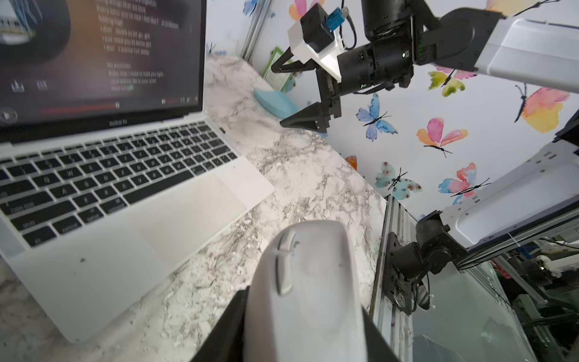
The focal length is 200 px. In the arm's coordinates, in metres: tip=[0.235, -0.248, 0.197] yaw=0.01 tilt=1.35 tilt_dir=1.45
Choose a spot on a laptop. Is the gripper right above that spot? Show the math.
Laptop: pixel (125, 179)
Where the gripper would land: (292, 299)
Gap right in the picture ≈ -0.149 m
Gap up in the picture ≈ 0.163 m
Picture right, in the arm's axes = (cos(yaw), sin(yaw)) = (cos(0.01), sin(0.01)) = (1.000, 0.010)
Picture up, in the arm's axes = (-sin(yaw), cos(yaw)) = (-0.010, 1.000)
Move = gap right × picture right + gap up × picture up = -0.149 × (1.000, 0.010) + 0.163 × (-0.010, 1.000) = (-0.151, 0.162) m
Goal = tip + move = (0.235, -0.248) + (-0.151, 0.162) = (0.084, -0.086) m
Distance to move = √((-0.151)² + 0.162²) = 0.221 m
Lined up (within 0.02 m)? 0.221 ≥ 0.02, so no
